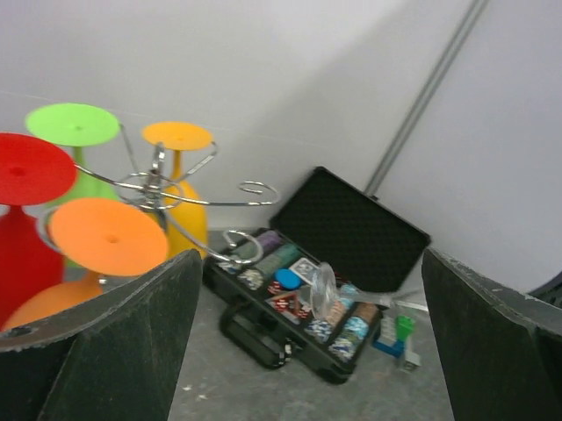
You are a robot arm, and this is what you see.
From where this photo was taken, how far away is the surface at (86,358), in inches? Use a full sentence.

Looking through the camera, the surface at (86,358) is about 3.1in away.

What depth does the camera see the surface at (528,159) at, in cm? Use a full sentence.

The surface at (528,159) sits 75.7cm from the camera.

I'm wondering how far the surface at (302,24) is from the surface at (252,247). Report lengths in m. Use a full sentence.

In the real scene, the surface at (252,247) and the surface at (302,24) are separated by 0.441m, point to point.

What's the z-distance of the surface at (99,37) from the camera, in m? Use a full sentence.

The camera is separated from the surface at (99,37) by 0.587m.

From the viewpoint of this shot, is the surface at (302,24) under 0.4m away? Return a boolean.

False

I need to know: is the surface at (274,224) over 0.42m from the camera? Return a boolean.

True

